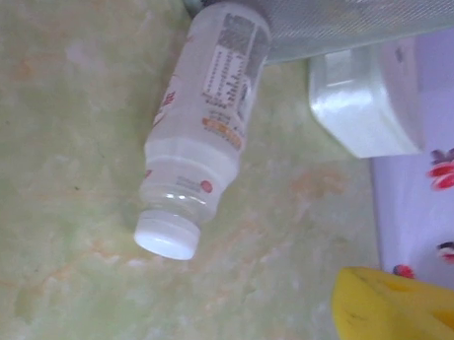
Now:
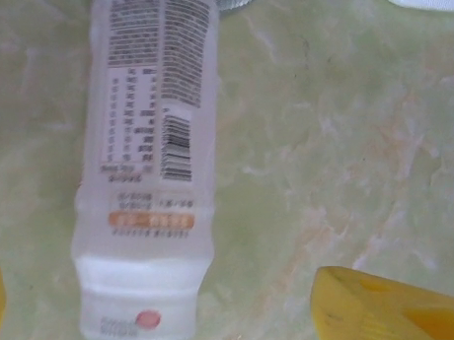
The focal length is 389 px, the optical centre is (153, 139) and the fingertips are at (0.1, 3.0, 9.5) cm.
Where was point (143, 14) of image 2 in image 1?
[244, 28]
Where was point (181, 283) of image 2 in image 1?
[226, 176]
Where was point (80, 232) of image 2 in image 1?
[169, 126]
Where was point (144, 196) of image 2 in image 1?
[226, 117]
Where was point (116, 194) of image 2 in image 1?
[209, 110]
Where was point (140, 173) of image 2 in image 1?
[225, 104]
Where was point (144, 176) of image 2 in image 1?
[227, 107]
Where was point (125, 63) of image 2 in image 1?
[227, 47]
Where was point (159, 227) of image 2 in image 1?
[229, 137]
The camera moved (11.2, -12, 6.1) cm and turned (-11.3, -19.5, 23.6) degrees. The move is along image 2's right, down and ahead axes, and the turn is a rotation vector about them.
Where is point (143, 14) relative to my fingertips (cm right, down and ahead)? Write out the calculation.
In image 1: (244, 28)
Lens distortion: small
Corrected for the turn = (244, 28) rotated by (11.3, 19.5, -23.6) degrees = (328, -148)
Parallax in x = 328 - 143 = 185 px
Pixels from centre = 328 - 153 = 175 px
Depth = (focal length · move right - pixels from centre · move ahead) / parallax = (389 · 11.2 - 175 · 6.1) / 185 = (4356.8 - 1067.5) / 185 = 3289.3 / 185 = 17.8 cm
Right of the camera = (x - centre x) · depth / focal length = (143 - 153) · 17.8 / 389 = -0.5 cm
Down from the camera = (y - centre y) · depth / focal length = (14 - 139) · 17.8 / 389 = -5.7 cm
From the fingertips = (right, down, depth) - fingertips = (-0.5, -5.7, 17.8) - (0.1, 3.0, 9.5) = (-0.6, -8.7, 8.3) cm
Between the fingers? no
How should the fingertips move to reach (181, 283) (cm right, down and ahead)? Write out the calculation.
In image 1: (226, 176)
Lens distortion: small
Corrected for the turn = (226, 176) rotated by (11.3, 19.5, -23.6) degrees = (370, 33)
Parallax in y = 33 - 283 = -250 px
Pixels from centre = 33 - 139 = -106 px
Depth = (focal length · move down - pixels from centre · move ahead) / parallax = (389 · (-12) - (-106) · 6.1) / (-250) = (-4668 - (-646.6)) / (-250) = -4021.4 / (-250) = 16.1 cm
Right of the camera = (x - centre x) · depth / focal length = (181 - 153) · 16.1 / 389 = 1.2 cm
Down from the camera = (y - centre y) · depth / focal length = (283 - 139) · 16.1 / 389 = 6.0 cm
From the fingertips = (right, down, depth) - fingertips = (1.2, 6.0, 16.1) - (0.1, 3.0, 9.5) = (1.1, 3.0, 6.6) cm
Between the fingers? no
